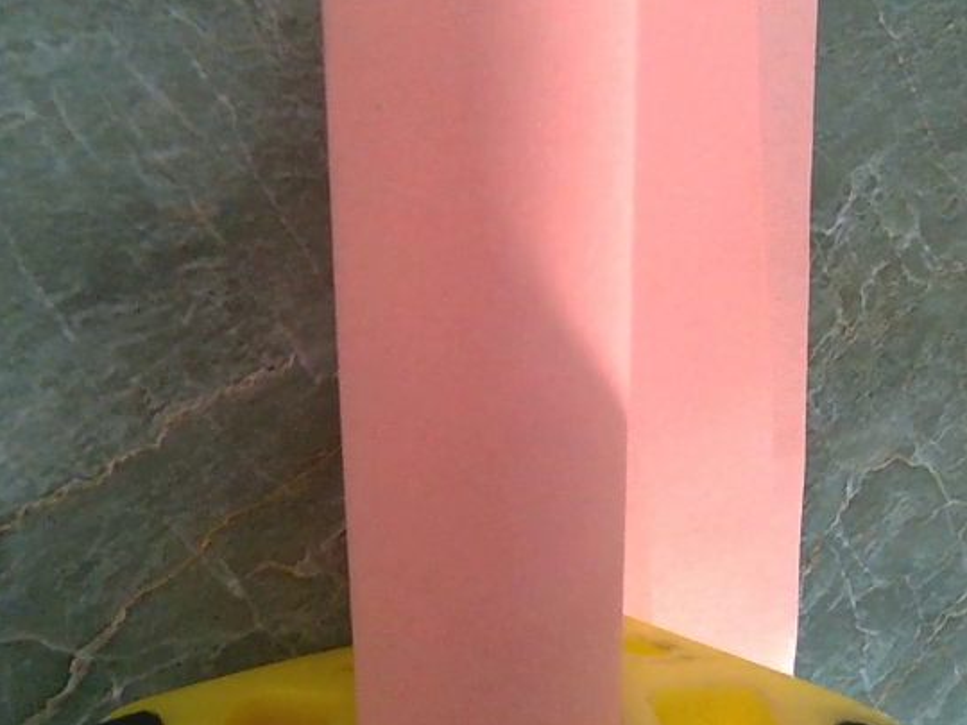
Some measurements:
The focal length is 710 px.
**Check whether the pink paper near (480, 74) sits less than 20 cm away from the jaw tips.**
yep

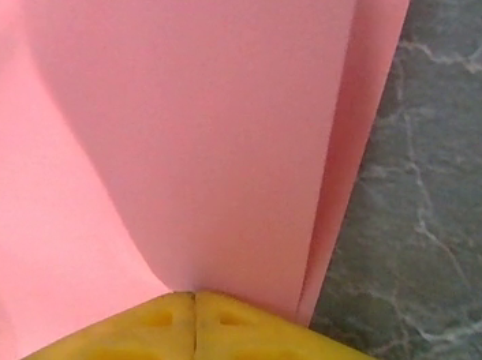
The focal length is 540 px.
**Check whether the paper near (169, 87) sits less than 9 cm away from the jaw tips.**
yep

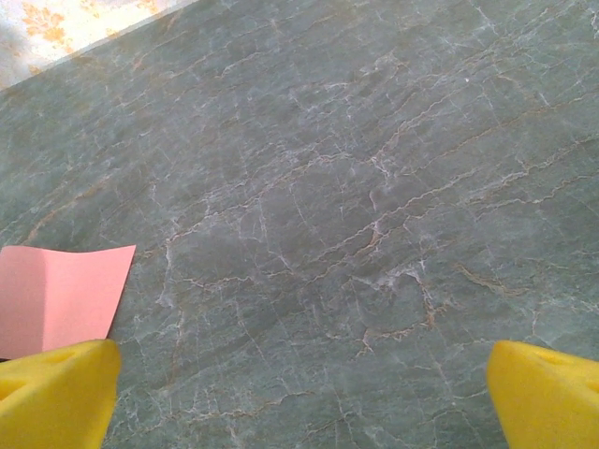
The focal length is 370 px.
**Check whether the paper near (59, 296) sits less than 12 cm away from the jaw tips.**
nope

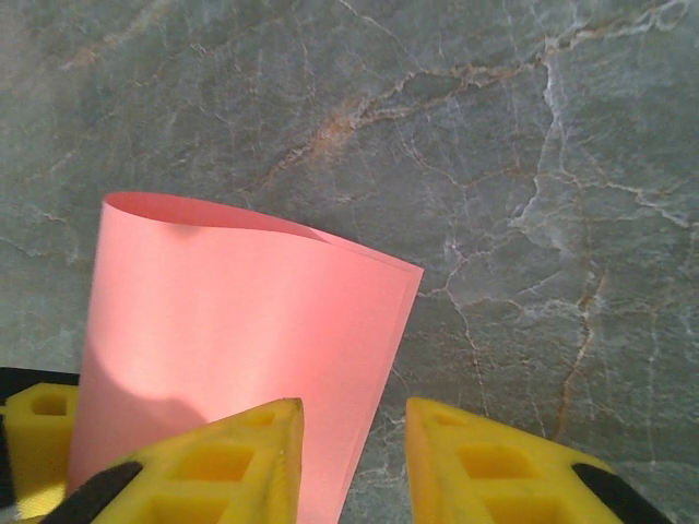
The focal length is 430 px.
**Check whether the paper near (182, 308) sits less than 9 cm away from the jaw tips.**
yep

